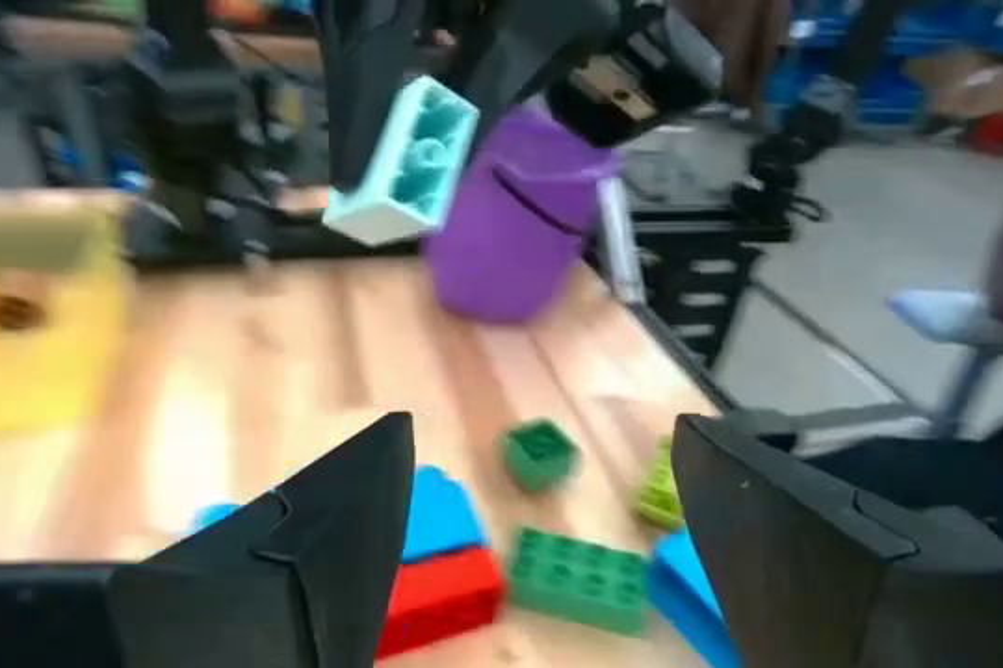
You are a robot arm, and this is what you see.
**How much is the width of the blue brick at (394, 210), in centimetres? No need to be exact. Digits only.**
2

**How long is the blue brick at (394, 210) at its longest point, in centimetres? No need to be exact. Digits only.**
4

